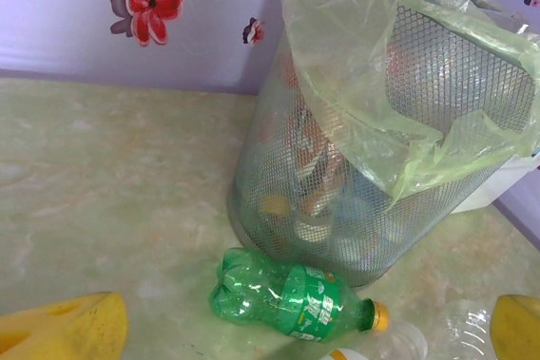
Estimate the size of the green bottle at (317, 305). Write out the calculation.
Actual size ≈ 15.8 cm
Edge pixels: (218, 279), (387, 324)
Size in pixels = sqrt((387 - 218)^2 + (324 - 279)^2) = 175 px
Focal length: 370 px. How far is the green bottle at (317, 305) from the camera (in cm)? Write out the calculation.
Distance = focal length * actual size / size in pixels = 370 * 15.8 / 175 = 33.4 cm
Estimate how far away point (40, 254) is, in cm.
29.8
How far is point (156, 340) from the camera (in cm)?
28.7
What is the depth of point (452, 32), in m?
0.19
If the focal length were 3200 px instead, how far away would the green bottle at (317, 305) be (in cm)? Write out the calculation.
Distance = focal length * actual size / size in pixels = 3200 * 15.8 / 175 = 288.9 cm
